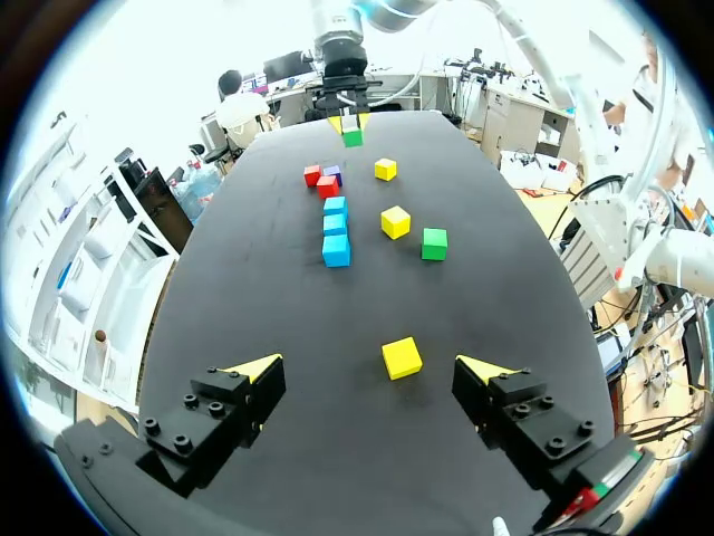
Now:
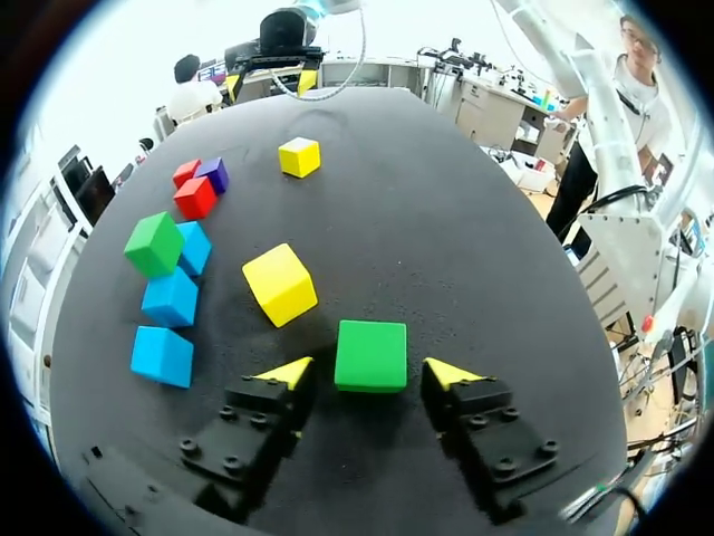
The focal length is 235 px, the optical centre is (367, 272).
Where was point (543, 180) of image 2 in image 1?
[566, 180]
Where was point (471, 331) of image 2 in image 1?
[473, 243]
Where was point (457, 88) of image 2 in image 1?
[483, 96]
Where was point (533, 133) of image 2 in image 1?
[555, 135]
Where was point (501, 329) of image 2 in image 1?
[488, 245]
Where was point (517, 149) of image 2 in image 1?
[540, 151]
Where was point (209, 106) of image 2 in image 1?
[258, 116]
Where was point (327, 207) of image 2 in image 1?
[405, 195]
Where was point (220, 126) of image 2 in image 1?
[305, 141]
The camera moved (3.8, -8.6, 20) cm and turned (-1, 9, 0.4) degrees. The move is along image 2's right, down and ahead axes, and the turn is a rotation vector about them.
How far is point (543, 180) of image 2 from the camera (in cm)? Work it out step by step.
In image 1: (566, 180)
Lens distortion: too large to triangulate
Depth ≈ 152.8 cm
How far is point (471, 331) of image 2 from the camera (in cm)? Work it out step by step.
In image 1: (473, 243)
Lens distortion: too large to triangulate
Depth ≈ 13.5 cm
